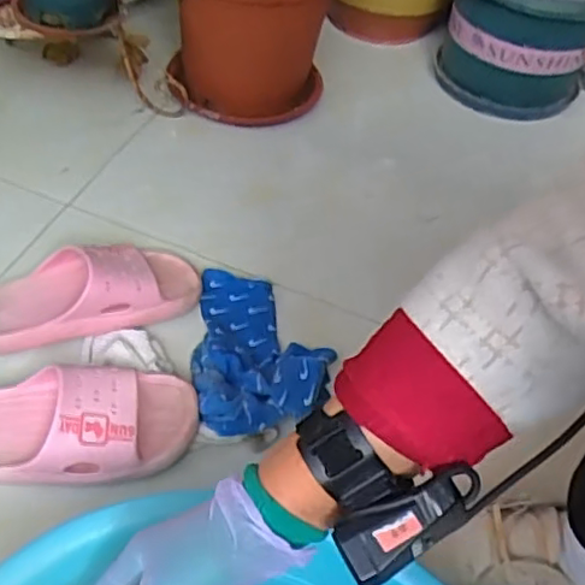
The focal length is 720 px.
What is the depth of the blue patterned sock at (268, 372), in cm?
75.6
